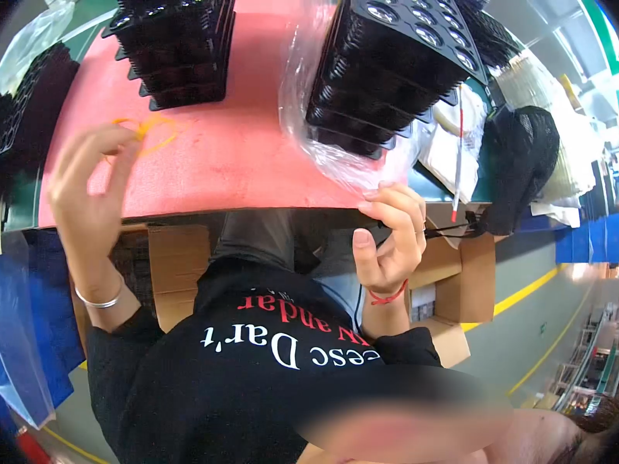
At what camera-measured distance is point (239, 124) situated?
237 millimetres

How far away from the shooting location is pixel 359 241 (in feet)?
0.65

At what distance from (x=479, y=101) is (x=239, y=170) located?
46.3cm

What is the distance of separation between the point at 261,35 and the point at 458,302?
3.699 ft

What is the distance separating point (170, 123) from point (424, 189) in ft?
1.11

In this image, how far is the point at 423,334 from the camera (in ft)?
1.17

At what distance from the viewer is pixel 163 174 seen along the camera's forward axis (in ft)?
0.71

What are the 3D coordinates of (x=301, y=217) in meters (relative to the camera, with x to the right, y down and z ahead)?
(-0.017, -0.032, 0.534)

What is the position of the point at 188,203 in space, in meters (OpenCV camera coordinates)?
(-0.125, -0.029, 0.222)

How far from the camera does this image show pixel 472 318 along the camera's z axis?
0.83 m

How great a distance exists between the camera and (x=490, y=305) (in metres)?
0.78

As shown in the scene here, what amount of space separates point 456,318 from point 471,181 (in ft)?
2.86

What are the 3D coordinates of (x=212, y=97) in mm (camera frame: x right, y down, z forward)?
(-112, -154, 225)

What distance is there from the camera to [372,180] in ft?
0.79

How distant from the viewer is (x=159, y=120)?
0.703 ft

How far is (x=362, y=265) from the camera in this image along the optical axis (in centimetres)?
20.5
